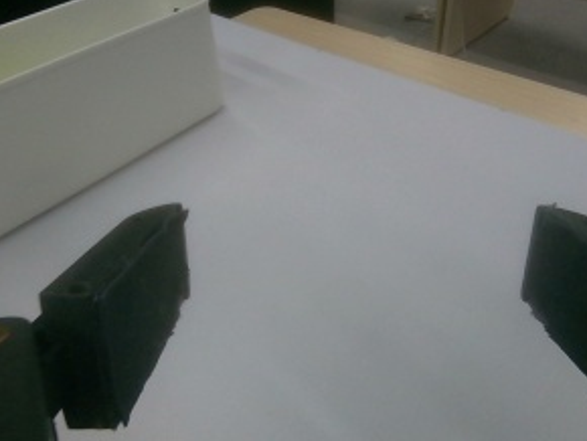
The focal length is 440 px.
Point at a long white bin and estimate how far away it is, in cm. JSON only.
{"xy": [27, 106], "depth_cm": 26.4}
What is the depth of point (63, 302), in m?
0.06
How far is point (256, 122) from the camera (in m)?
0.37
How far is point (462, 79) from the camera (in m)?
0.44
